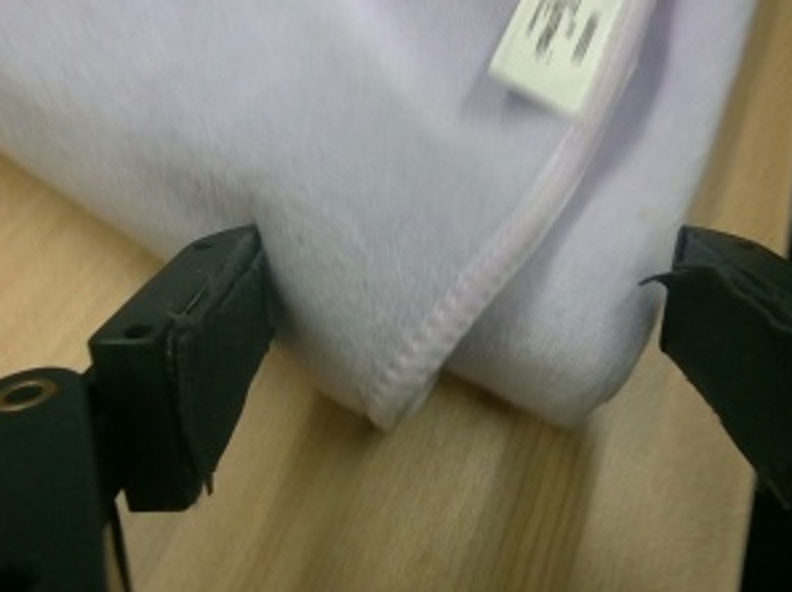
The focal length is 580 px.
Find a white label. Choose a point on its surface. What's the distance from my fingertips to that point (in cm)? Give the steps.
Where the fingertips would meet: at (475, 282), depth ≈ 11.2 cm
White label: at (561, 28), depth ≈ 9.5 cm
Forward = object depth - fingertip depth = 9.5 - 11.2 = -1.7 cm
Right of the fingertips ≈ 1.3 cm
Down from the fingertips ≈ -4.2 cm
Distance = sqrt(forward^2 + right^2 + down^2) = sqrt((-1.7)^2 + 1.3^2 + (-4.2)^2) = 4.7 cm
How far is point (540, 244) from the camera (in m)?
0.095
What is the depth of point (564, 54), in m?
0.093
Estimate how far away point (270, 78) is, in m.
0.098
